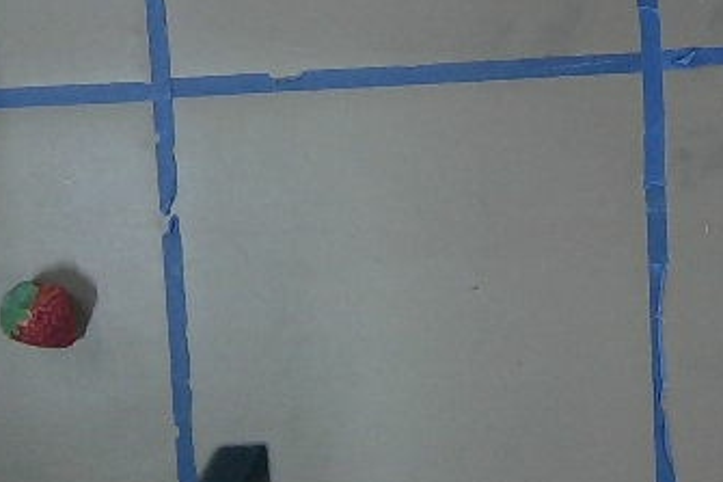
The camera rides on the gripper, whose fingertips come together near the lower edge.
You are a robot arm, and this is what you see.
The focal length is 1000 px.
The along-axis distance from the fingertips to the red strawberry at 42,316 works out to 306 millimeters.
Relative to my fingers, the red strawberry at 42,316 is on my left.
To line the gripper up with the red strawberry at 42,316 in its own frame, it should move 230 millimeters left and 76 millimeters down.
